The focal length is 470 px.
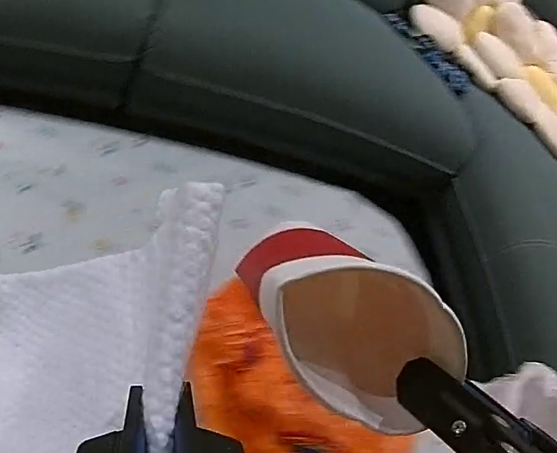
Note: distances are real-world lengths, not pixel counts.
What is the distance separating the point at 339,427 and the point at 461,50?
123.9cm

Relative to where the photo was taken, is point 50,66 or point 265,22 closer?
point 50,66

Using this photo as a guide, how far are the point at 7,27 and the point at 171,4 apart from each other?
0.26 meters

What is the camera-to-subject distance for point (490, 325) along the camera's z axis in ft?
2.58

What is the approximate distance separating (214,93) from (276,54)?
0.12m

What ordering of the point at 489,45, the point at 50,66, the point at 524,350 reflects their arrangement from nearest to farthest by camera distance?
the point at 50,66 → the point at 524,350 → the point at 489,45

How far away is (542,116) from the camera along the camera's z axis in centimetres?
116.9

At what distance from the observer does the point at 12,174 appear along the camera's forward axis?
0.29 meters

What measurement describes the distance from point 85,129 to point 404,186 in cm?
78.2

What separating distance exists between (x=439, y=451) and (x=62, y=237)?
0.33m

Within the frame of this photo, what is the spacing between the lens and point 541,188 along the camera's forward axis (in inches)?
36.95

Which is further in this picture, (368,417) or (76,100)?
(76,100)

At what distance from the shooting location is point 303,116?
79.9 centimetres

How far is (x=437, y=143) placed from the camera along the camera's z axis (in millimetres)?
915

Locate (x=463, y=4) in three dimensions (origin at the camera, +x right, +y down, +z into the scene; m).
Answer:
(0.577, -0.643, 1.206)

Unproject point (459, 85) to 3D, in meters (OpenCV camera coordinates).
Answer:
(0.455, -0.343, 1.062)

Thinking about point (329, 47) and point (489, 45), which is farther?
point (489, 45)

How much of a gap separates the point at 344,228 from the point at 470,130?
26.89 inches

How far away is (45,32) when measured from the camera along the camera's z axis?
0.59 metres

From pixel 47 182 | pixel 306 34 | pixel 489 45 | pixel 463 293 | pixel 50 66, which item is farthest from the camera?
pixel 489 45

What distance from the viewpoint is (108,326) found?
12.1cm

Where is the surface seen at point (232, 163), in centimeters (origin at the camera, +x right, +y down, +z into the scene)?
(-3.9, -5.5, 40.8)

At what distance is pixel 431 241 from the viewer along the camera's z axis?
1.07 m
